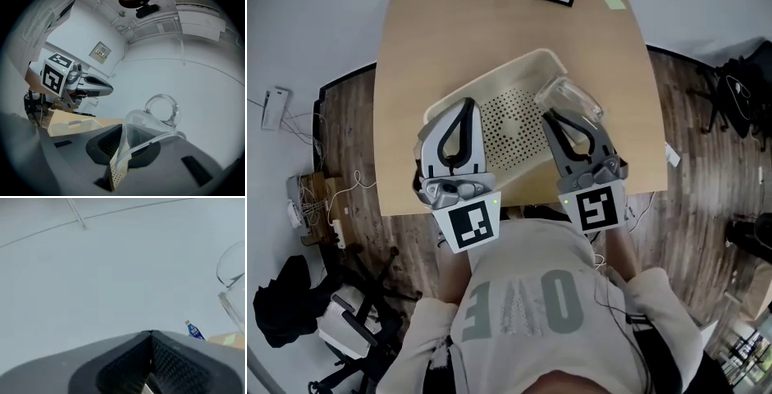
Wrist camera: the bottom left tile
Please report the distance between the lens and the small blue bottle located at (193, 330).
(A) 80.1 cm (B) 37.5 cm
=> A
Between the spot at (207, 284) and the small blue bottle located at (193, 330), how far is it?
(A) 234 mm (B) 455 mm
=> B
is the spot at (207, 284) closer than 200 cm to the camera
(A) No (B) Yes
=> B
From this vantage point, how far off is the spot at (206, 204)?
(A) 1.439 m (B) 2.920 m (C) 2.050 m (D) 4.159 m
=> A
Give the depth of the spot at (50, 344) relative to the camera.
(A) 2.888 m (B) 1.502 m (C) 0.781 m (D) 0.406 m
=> C
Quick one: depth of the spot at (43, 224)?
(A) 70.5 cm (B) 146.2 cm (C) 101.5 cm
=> C
